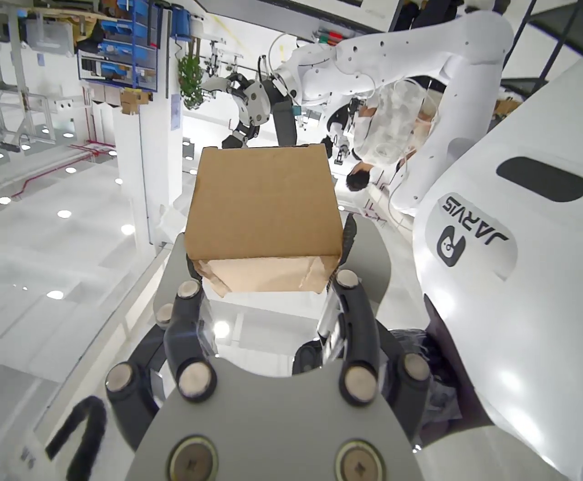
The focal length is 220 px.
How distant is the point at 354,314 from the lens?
0.075 meters

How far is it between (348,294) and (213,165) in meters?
0.096

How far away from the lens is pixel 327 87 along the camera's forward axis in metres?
0.431

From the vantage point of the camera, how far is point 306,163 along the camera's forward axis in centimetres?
12.0

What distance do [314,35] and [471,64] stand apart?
2.624 feet

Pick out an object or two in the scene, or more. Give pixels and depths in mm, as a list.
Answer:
- carton [264, 201]: 110 mm

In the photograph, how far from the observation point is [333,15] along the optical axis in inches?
26.50

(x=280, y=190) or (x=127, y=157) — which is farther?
(x=127, y=157)

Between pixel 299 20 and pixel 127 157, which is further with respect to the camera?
pixel 127 157

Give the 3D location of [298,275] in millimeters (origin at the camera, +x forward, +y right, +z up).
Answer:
(115, 8, -21)

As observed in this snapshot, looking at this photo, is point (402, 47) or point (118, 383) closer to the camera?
point (118, 383)

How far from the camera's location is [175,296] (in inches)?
3.47

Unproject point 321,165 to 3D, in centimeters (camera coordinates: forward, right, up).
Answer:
(12.0, 2.2, 3.8)

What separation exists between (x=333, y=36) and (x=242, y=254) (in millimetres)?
1113

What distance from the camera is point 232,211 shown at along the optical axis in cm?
10.8

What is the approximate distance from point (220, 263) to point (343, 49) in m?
0.495

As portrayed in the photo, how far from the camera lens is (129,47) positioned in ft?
11.395

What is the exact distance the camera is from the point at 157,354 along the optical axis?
0.078 m
